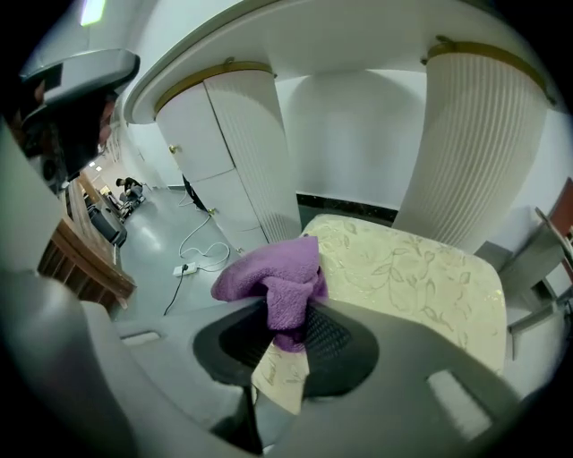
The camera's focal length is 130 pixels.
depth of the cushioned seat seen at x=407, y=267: 0.119 metres
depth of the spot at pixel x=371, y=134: 0.458 metres
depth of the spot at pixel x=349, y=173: 0.635 metres
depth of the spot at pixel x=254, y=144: 0.315 metres
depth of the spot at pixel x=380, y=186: 0.594 metres
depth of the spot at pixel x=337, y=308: 0.076 metres
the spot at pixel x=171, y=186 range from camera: 1.993 metres
